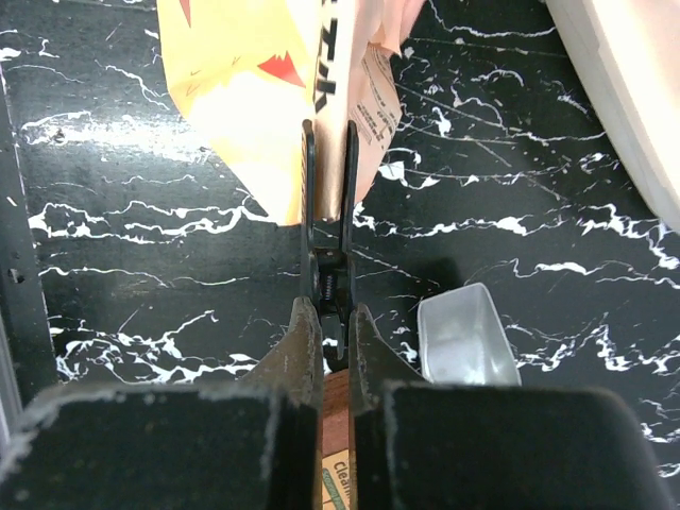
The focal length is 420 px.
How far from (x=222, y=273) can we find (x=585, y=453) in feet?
1.004

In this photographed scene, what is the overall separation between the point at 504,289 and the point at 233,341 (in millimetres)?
231

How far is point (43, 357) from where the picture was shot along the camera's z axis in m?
0.328

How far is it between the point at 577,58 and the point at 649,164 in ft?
0.278

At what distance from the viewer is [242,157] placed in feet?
0.603

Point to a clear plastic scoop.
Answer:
[462,340]

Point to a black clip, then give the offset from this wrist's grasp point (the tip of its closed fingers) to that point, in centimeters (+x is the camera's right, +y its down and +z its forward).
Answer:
(330,278), offset (-0.3, -1.3, -1.3)

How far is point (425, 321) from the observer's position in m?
0.327

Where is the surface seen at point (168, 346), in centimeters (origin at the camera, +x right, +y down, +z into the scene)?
(-14.0, 7.0, 33.0)

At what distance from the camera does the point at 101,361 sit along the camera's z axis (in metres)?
0.326

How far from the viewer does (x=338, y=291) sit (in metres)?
0.136

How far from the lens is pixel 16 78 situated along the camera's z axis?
0.841ft

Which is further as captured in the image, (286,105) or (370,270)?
(370,270)

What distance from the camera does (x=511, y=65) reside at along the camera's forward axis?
295 millimetres

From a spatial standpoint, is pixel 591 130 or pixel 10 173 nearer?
pixel 10 173

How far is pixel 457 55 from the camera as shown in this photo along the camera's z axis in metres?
0.287

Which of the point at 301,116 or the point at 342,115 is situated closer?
the point at 342,115

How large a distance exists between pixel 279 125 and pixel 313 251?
69mm

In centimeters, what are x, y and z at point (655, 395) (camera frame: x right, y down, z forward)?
(31.9, 14.0, 42.2)
